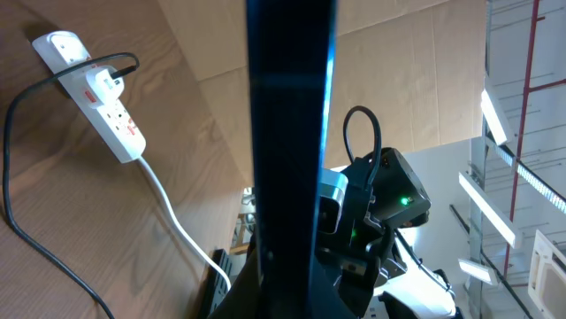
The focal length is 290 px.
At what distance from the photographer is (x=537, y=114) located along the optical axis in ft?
9.857

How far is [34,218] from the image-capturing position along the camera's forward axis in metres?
0.329

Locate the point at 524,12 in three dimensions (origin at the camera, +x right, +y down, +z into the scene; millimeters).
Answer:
(2144, -1313, 2543)

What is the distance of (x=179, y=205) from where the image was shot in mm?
615

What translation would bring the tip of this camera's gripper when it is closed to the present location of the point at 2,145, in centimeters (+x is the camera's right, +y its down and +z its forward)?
(-31.3, -5.0, 22.1)

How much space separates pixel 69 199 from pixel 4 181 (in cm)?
7.5

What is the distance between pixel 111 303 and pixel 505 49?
138.99 inches

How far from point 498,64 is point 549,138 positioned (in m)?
1.127

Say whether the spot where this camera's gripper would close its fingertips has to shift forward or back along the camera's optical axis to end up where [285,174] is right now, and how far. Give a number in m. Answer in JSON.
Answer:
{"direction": "back", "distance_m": 0.044}

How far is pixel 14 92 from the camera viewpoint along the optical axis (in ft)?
1.125

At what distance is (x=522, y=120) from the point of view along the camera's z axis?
3.058 meters

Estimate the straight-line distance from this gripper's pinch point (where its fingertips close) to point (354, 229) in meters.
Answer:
0.185

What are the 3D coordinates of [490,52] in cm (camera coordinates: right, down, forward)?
(198.8, -103.7, 275.0)

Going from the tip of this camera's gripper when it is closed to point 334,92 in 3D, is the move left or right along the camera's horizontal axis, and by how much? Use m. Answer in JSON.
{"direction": "right", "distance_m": 0.147}

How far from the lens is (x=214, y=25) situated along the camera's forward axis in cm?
77.1

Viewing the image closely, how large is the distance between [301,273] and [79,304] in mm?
420

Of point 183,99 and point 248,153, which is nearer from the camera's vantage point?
point 183,99

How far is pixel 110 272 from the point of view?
409 millimetres

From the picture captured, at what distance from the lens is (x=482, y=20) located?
70.5cm

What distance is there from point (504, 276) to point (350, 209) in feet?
17.927

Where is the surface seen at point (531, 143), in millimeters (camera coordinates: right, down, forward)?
(2751, -189, 3176)

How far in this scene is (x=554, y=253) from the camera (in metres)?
2.535

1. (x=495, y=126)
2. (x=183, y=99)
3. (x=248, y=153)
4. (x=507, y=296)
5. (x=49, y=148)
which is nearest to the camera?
(x=49, y=148)

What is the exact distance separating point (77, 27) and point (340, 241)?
526 mm

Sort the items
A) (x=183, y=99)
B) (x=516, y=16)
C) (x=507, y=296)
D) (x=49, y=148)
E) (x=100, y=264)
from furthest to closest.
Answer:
1. (x=507, y=296)
2. (x=516, y=16)
3. (x=183, y=99)
4. (x=100, y=264)
5. (x=49, y=148)

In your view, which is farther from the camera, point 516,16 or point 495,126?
point 495,126

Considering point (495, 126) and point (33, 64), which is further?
point (495, 126)
